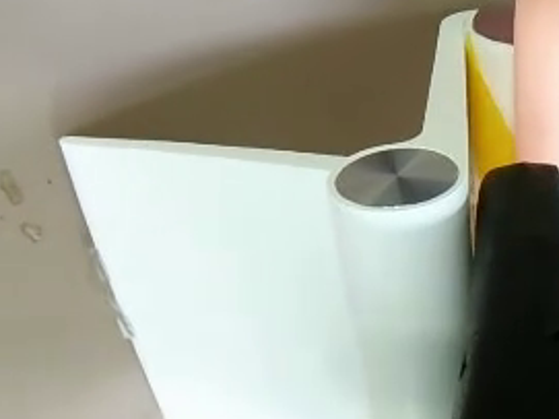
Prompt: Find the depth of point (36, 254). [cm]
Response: 20 centimeters.

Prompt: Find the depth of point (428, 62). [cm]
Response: 22 centimeters.

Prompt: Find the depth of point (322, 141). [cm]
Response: 22 centimeters.

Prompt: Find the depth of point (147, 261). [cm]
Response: 20 centimeters.

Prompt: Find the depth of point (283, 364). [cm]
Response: 19 centimeters.

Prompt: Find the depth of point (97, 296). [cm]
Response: 22 centimeters.

